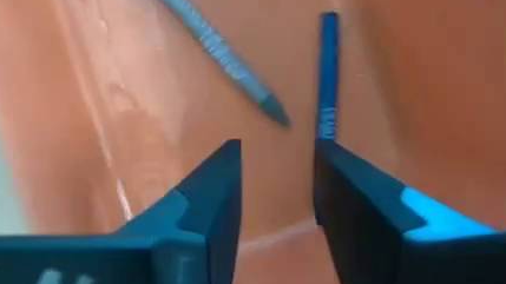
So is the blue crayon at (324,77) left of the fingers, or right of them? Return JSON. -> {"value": "right"}
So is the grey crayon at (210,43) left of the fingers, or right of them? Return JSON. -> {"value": "left"}
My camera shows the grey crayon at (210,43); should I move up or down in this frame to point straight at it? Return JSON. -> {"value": "up"}
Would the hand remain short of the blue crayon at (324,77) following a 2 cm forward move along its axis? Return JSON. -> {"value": true}
